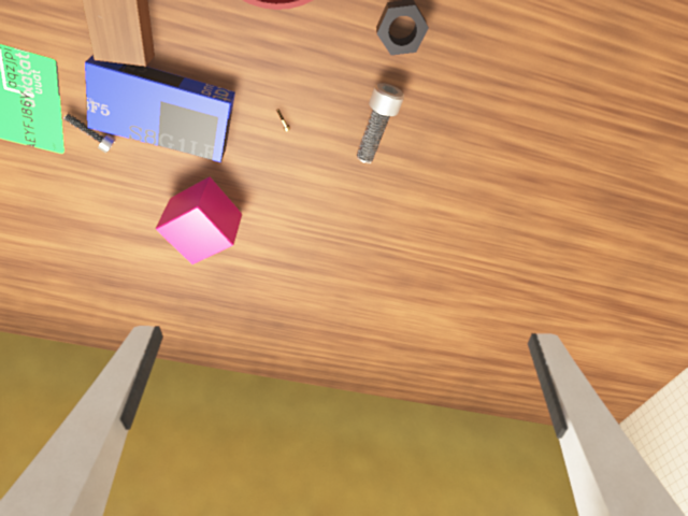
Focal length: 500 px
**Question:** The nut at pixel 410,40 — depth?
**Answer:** 364 millimetres.

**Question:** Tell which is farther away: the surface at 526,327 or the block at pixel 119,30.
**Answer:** The surface at 526,327.

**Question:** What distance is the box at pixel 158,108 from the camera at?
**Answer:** 389 millimetres.

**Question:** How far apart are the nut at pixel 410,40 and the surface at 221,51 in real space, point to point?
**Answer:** 143 millimetres.

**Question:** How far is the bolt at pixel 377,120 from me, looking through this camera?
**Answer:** 398 millimetres.

